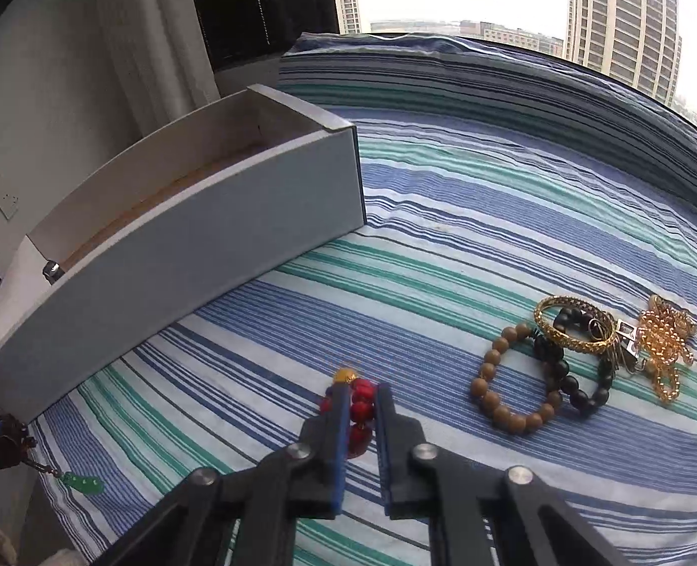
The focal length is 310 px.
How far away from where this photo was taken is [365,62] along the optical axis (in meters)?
0.47

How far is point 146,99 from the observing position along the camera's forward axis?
23.93 inches

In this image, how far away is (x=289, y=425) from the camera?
177 mm

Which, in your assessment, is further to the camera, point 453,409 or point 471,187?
point 471,187

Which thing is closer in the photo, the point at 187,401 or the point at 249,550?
the point at 249,550

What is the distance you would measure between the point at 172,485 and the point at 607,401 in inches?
12.27

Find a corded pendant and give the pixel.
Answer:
(82, 484)

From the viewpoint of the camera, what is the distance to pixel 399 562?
0.12m

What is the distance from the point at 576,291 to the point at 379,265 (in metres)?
0.17

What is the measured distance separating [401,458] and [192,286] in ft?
0.72

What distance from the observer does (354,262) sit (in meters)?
0.26

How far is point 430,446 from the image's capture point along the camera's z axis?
0.08m

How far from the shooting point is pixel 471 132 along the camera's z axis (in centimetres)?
40.1

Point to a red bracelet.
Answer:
[362,398]

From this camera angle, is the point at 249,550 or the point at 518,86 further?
the point at 518,86

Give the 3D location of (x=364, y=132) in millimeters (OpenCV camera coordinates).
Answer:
(23, -227, 426)

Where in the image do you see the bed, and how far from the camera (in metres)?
(465,213), 0.282 metres

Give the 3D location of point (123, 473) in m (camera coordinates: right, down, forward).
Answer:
(-0.178, 0.142, 0.156)

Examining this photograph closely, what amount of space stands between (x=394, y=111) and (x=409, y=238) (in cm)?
34.1

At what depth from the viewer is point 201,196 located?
18.9 centimetres
